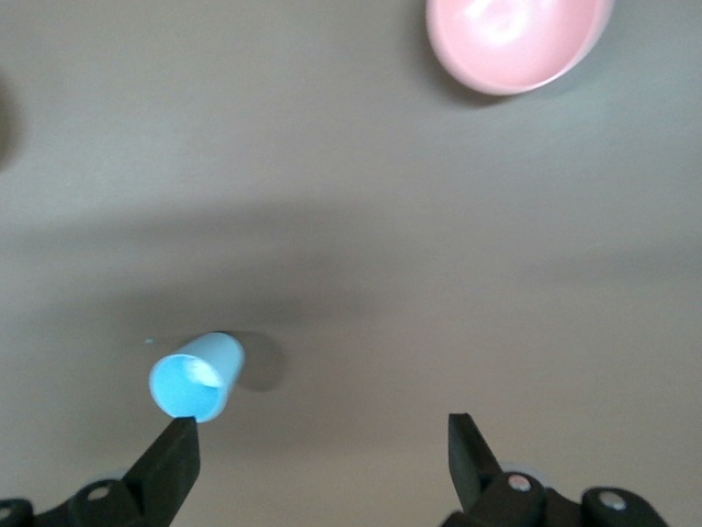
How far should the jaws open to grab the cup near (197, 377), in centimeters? About 10.5 centimeters across.
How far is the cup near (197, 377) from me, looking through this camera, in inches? The depth is 18.2 inches.
